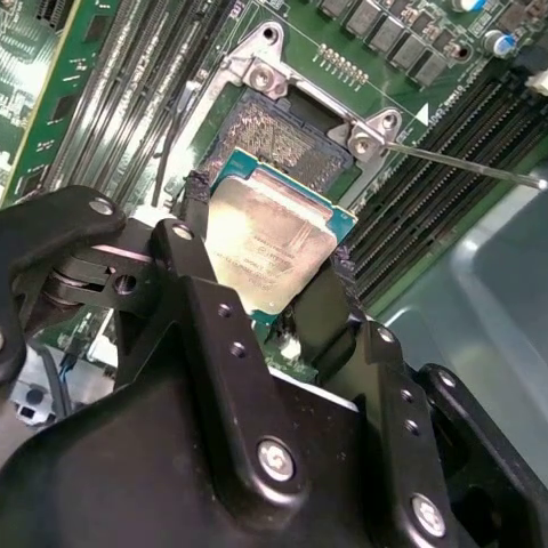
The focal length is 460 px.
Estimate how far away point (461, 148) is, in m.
0.18
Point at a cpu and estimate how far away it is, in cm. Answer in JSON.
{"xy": [274, 223], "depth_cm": 13.9}
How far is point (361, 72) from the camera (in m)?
0.16
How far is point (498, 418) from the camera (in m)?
0.15
